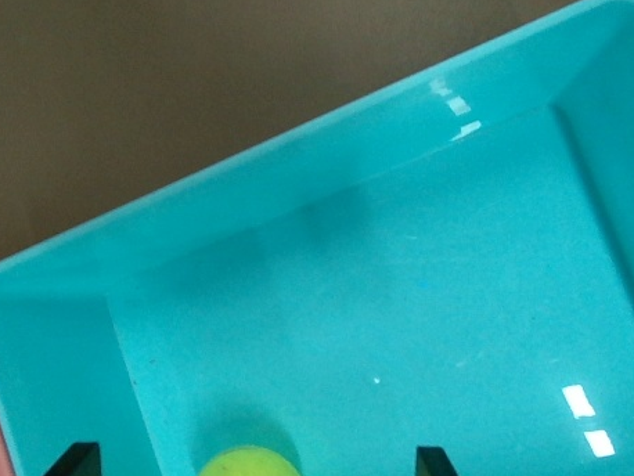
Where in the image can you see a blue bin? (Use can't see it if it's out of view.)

<310, 222>

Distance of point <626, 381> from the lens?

approximately 28.4 centimetres

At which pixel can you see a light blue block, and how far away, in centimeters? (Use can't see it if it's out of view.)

can't see it

